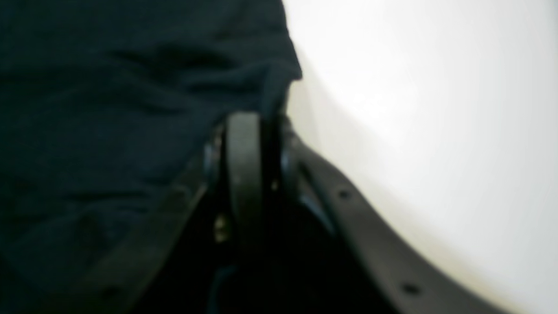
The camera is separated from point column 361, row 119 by 5.7 in.
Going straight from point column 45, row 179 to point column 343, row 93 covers 4.7 in.
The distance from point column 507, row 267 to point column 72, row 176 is 6.3 in.
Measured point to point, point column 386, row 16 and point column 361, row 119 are 2.0 in apart.
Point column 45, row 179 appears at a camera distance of 5.0 in.
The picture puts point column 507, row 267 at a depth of 5.0 in.
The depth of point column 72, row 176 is 5.0 in.
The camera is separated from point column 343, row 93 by 5.8 in.
